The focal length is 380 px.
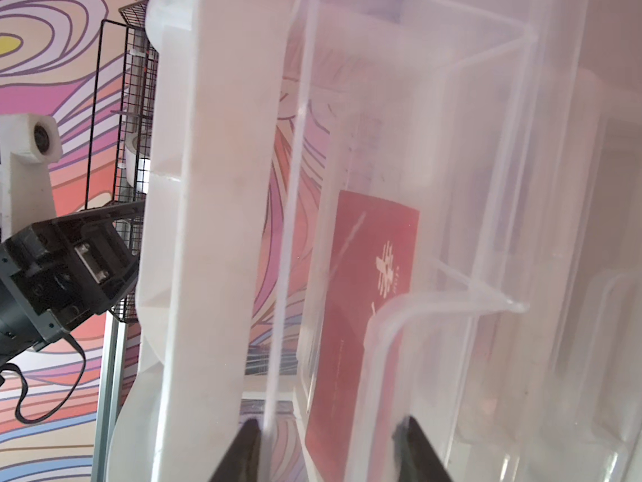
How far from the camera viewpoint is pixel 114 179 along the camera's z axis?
22.33 inches

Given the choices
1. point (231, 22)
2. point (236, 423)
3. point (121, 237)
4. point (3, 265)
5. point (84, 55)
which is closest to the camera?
point (231, 22)

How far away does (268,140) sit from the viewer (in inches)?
5.24

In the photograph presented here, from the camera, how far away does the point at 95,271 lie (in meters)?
0.269

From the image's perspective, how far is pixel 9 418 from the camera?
2.115 feet

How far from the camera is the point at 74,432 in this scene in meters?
0.670

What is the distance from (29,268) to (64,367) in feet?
1.660

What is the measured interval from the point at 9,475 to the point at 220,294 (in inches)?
31.07

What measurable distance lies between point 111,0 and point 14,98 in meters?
0.193

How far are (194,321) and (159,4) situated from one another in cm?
12.5

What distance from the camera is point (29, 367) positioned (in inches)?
25.23

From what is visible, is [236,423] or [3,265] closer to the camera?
[236,423]

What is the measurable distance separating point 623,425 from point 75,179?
0.682 metres

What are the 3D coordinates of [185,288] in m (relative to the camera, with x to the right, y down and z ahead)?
(-0.047, 0.015, 0.136)

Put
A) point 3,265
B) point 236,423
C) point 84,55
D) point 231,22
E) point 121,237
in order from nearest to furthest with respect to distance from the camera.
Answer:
1. point 231,22
2. point 236,423
3. point 3,265
4. point 121,237
5. point 84,55

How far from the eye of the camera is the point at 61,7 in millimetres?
542

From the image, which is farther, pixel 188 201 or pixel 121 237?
pixel 121 237

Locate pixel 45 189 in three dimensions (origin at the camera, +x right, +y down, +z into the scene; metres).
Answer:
(-0.205, -0.037, 0.286)

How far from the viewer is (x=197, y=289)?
137 mm

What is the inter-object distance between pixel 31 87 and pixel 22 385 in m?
0.411

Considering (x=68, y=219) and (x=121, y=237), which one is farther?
(x=121, y=237)

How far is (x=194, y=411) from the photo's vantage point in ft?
0.476

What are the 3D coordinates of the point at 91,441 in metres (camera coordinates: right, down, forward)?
(-0.395, 0.321, 0.680)
